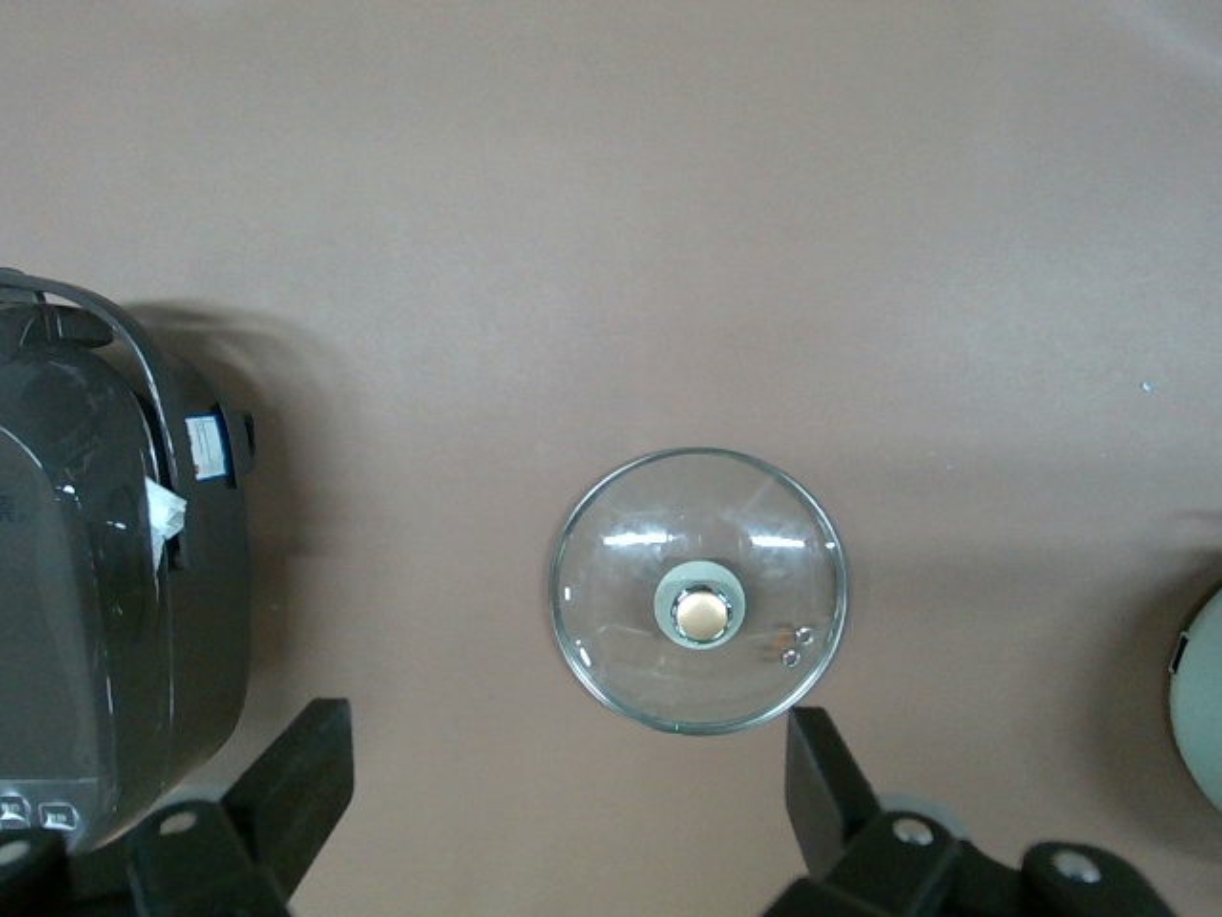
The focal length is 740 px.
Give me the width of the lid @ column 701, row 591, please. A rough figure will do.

I'd put it at 9 inches.

